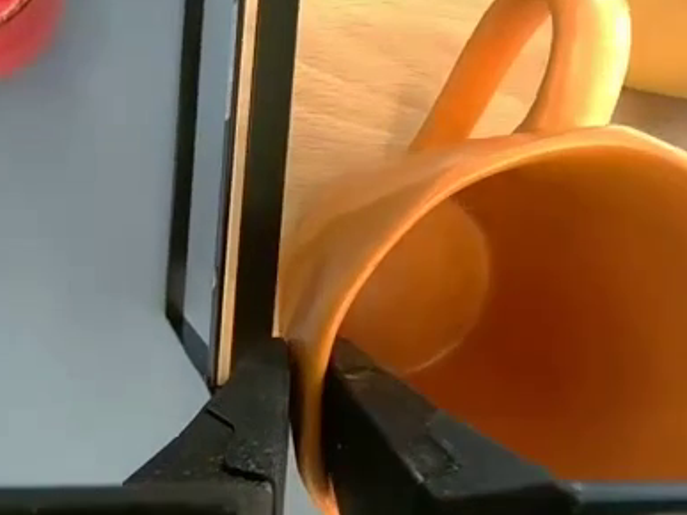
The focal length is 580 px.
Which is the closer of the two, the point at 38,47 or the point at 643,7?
the point at 643,7

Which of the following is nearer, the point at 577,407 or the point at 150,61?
the point at 577,407

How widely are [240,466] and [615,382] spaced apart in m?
0.104

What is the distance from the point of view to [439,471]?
63 mm

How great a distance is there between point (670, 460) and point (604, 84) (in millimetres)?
75

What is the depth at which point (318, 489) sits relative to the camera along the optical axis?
9.4 centimetres

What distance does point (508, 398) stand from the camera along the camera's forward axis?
150mm

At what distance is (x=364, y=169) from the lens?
0.192 metres

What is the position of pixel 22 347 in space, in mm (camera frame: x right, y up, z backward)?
(-172, -48, -287)

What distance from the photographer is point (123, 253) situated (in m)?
0.303

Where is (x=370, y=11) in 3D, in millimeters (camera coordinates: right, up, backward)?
(8, 79, -189)

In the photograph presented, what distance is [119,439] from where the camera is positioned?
0.308 m

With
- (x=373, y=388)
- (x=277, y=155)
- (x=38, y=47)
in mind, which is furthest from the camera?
(x=38, y=47)

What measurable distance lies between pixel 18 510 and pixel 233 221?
120 millimetres

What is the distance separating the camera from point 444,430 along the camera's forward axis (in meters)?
0.072

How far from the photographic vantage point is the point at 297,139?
0.184 metres

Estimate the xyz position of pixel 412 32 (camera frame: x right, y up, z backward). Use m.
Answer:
(0.022, 0.073, -0.195)

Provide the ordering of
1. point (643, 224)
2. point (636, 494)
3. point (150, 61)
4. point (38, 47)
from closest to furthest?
point (636, 494) < point (643, 224) < point (38, 47) < point (150, 61)

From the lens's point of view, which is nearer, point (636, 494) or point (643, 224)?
point (636, 494)

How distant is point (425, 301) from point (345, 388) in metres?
0.080

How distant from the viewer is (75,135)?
29.1cm

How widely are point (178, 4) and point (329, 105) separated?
17.1 centimetres

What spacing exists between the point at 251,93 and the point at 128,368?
0.214 meters
